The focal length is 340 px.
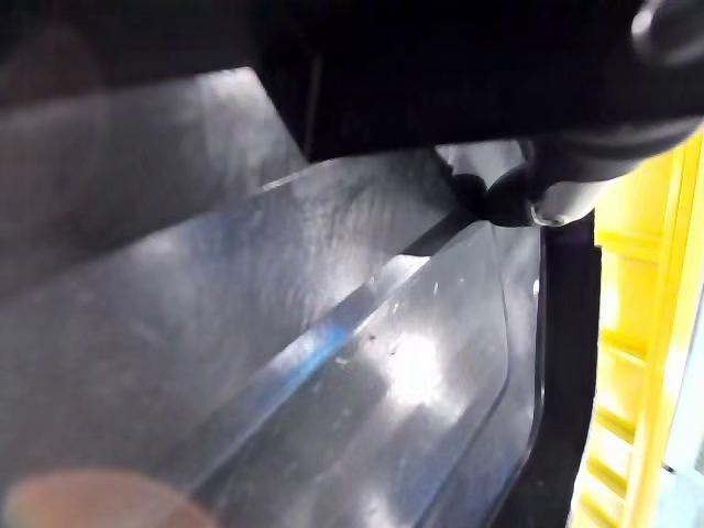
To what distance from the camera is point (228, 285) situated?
7.4 centimetres

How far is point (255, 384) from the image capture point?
0.277ft

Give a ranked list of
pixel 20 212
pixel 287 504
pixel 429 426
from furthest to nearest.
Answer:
pixel 429 426 → pixel 287 504 → pixel 20 212

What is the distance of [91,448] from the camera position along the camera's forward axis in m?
0.065

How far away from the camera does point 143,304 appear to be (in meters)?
0.067

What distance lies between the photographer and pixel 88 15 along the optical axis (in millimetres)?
45

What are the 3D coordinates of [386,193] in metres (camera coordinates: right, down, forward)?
(0.008, -0.027, 0.102)

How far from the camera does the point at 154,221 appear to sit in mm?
66

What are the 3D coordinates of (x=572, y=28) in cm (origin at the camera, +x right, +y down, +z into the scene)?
(2.0, -2.4, 3.3)

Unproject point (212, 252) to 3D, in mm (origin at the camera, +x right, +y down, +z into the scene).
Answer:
(-30, -7, 71)

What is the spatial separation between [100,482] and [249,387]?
1.27 inches

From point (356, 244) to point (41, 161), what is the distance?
0.067 meters

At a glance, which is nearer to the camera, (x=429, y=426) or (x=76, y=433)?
(x=76, y=433)

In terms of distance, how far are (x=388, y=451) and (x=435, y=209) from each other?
0.088 meters

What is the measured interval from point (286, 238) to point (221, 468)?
5.8 cm

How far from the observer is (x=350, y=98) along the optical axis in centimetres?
7.8

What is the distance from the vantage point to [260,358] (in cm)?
8.4

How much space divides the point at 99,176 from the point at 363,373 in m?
0.083

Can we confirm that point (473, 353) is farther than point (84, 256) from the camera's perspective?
Yes

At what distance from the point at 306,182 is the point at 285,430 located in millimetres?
66

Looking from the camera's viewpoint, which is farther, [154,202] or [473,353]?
[473,353]

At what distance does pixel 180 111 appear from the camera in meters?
0.065

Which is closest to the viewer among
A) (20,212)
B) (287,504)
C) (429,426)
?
(20,212)
